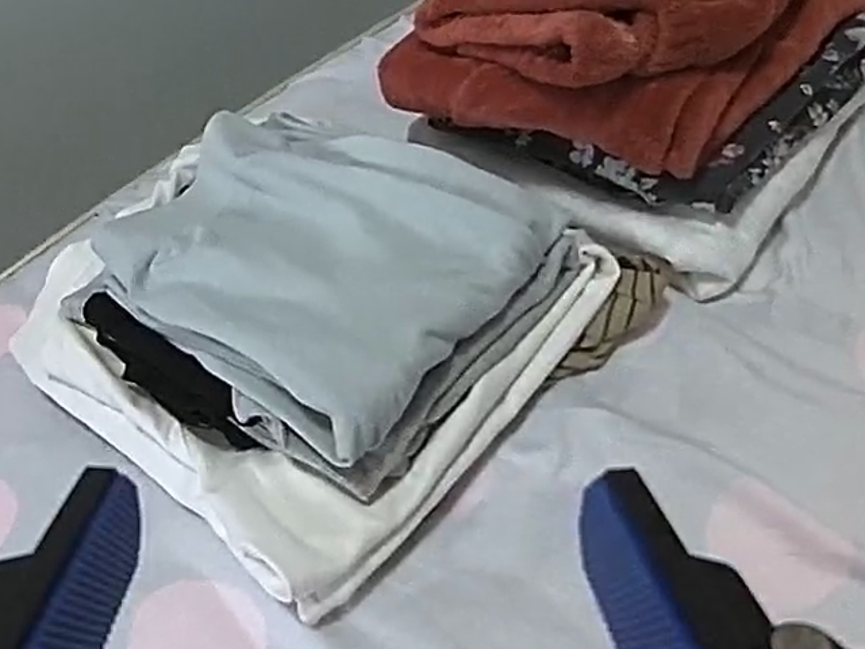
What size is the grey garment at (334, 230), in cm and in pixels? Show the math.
True span ~ 17.6 cm
Endpoints: (208, 370), (413, 145)
Span in pixels = sqrt((413 - 208)**2 + (370 - 145)**2) = 304 px
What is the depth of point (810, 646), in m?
0.083
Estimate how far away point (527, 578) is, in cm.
37.2
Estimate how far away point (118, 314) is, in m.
0.495
